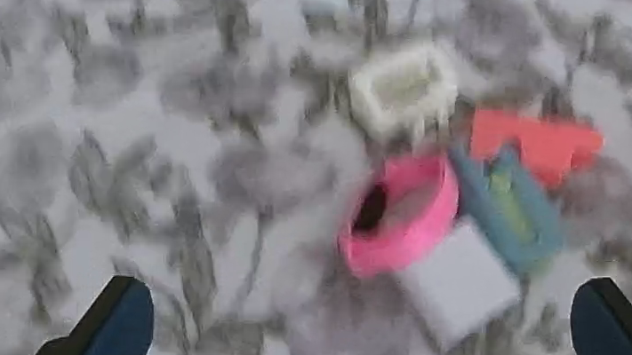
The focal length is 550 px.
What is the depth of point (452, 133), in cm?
29.1
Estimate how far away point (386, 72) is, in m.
0.281
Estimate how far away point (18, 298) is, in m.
0.247
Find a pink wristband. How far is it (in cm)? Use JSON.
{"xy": [372, 250], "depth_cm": 22.7}
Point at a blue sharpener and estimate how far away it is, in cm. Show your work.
Location: (501, 198)
Edge pixels: (470, 156), (546, 262)
Size in the image = √((546 − 470)² + (262 − 156)²) = 130 px
Physical size ≈ 6.3 cm
Distance = focal length × physical size / size in the image = 550 × 6.3 / 130 = 26.7 cm
